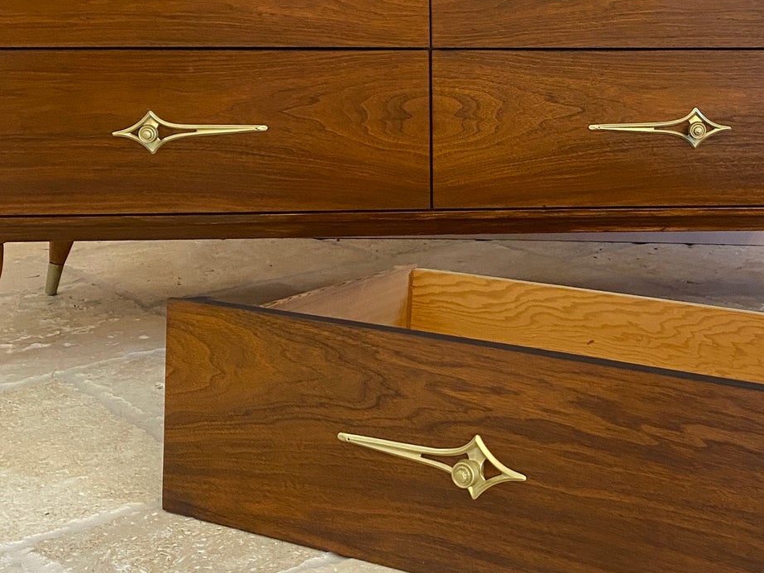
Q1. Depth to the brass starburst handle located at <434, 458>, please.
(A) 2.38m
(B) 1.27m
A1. (B) 1.27m

